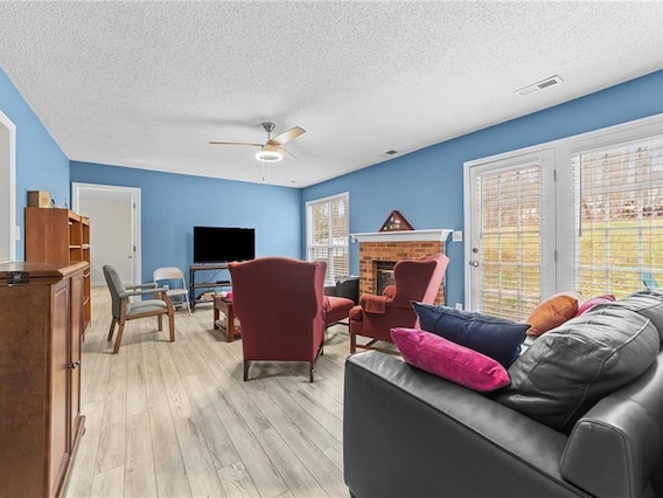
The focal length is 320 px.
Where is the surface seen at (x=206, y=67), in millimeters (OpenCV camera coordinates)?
(-891, -1284, 2270)

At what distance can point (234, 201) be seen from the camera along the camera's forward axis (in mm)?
6090

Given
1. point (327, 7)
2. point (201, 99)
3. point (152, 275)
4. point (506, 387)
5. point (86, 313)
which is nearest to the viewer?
point (506, 387)

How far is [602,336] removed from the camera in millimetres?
933

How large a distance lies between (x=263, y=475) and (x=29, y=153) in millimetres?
3293

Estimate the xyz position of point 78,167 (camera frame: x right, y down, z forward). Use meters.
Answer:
(-3.75, -1.20, 4.70)

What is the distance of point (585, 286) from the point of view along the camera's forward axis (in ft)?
9.43

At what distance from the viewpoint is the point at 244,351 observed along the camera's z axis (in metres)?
2.61

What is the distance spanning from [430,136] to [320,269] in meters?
2.27

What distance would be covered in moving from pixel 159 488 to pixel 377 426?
1.10 metres

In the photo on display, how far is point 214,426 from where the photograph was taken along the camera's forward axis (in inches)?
77.7

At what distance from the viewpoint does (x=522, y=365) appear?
1.05 metres

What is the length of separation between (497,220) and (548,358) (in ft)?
9.38

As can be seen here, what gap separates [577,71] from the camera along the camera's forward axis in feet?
7.96

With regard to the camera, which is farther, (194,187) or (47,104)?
(194,187)

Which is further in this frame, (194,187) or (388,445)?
(194,187)

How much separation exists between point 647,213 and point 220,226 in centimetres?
565

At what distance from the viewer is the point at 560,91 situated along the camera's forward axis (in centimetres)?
274

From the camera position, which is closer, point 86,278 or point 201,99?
point 201,99

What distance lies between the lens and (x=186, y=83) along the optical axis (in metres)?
2.49

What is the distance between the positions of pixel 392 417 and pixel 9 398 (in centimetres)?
134

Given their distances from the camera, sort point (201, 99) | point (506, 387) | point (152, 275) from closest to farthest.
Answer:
point (506, 387)
point (201, 99)
point (152, 275)

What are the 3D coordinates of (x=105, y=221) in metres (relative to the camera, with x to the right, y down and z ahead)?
(-5.91, -0.71, 8.31)
